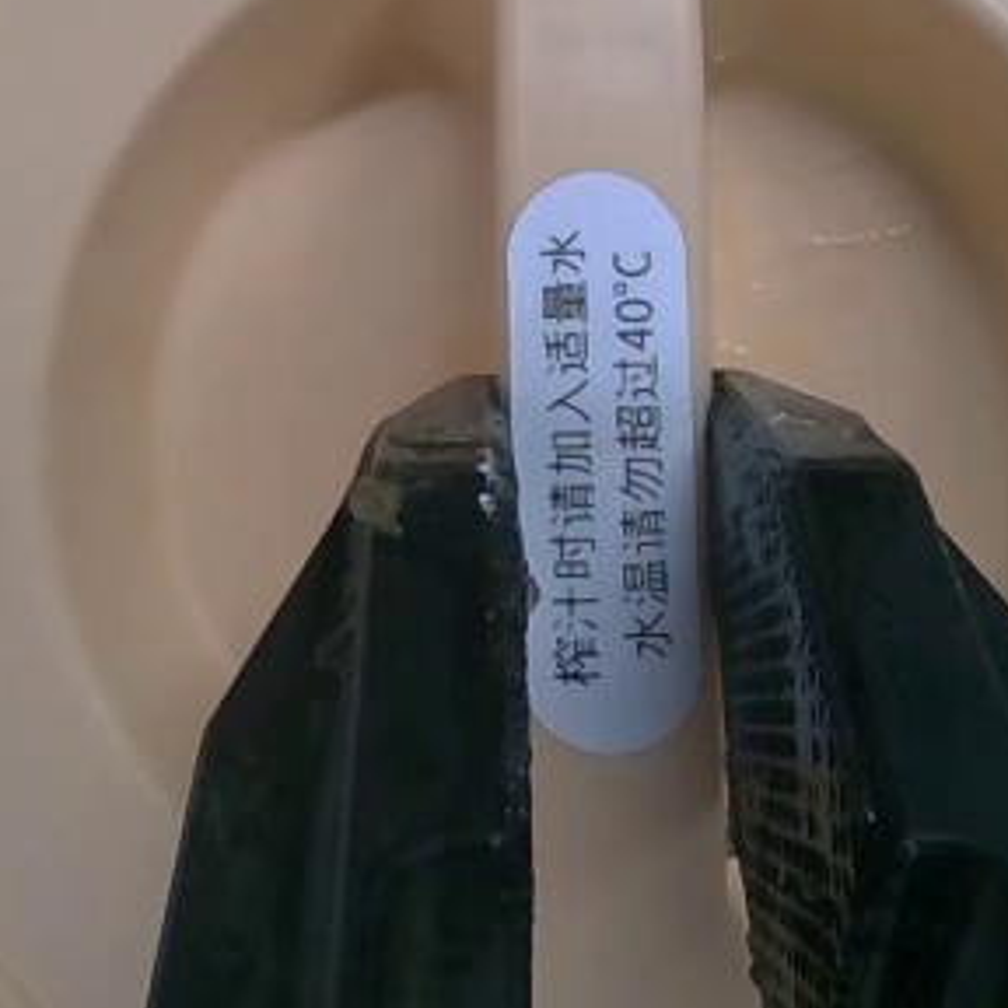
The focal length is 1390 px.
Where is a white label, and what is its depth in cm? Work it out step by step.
Pixel: (593, 264)
Opposite edges: (593, 172), (616, 750)
Size in the image = √((616 − 593)² + (750 − 172)²) = 578 px
True size ≈ 4.1 cm
Distance = focal length × true size ÷ size in the image = 1390 × 4.1 ÷ 578 = 9.9 cm
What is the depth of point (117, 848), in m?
0.097
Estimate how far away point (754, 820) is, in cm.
8.0
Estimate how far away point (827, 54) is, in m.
0.116
